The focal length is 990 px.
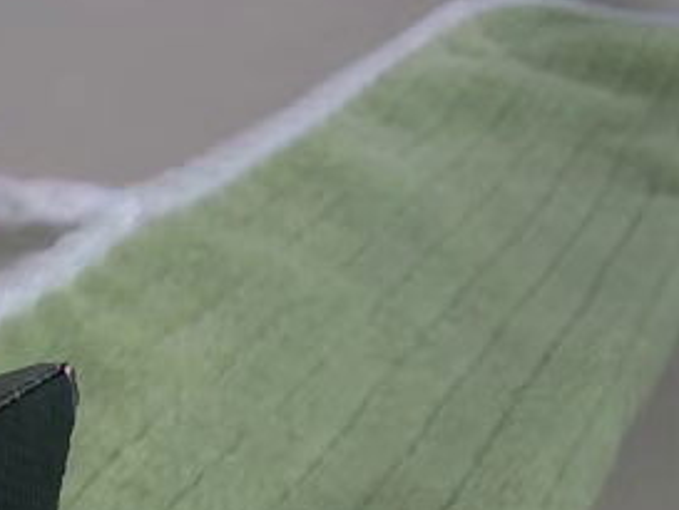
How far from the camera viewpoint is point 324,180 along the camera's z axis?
0.24 m

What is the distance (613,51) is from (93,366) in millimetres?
243

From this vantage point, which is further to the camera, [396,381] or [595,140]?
[595,140]

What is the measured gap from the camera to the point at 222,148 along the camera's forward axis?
0.25 meters

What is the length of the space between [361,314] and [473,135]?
9.9 centimetres

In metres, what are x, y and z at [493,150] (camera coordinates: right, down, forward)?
(0.043, -0.029, 0.279)

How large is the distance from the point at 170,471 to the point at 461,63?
0.20 meters

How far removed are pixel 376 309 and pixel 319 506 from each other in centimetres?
5.7

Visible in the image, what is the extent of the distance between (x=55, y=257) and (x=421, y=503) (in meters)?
0.09

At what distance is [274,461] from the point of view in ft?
0.54

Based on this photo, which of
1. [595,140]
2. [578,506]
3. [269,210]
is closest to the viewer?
[578,506]

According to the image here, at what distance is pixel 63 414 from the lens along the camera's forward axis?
0.322 ft

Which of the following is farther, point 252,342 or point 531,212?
point 531,212

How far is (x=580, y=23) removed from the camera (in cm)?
36.6

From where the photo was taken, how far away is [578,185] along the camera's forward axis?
0.27 meters

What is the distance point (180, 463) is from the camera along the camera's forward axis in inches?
6.29

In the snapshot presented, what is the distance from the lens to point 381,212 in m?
0.24

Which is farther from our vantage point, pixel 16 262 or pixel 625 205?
pixel 625 205

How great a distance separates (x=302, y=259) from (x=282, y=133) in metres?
0.06

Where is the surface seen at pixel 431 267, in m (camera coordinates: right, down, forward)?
(0.021, 0.003, 0.226)

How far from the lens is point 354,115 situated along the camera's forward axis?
27.8cm

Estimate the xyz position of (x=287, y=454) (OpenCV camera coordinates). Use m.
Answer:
(-0.009, 0.034, 0.167)

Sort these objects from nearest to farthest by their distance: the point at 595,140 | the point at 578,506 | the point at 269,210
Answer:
1. the point at 578,506
2. the point at 269,210
3. the point at 595,140
